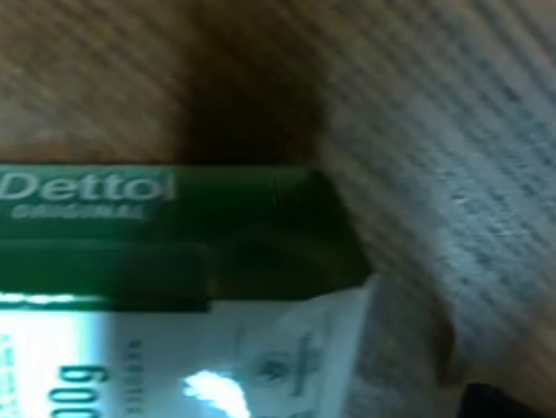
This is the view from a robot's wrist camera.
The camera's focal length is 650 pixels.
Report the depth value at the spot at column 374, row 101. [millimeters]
84 mm
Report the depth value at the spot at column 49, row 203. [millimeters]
70 mm
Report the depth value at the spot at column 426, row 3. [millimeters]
79 mm
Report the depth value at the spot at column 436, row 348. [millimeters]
108 mm
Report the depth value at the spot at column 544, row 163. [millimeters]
94 mm
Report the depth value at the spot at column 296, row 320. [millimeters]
62 mm
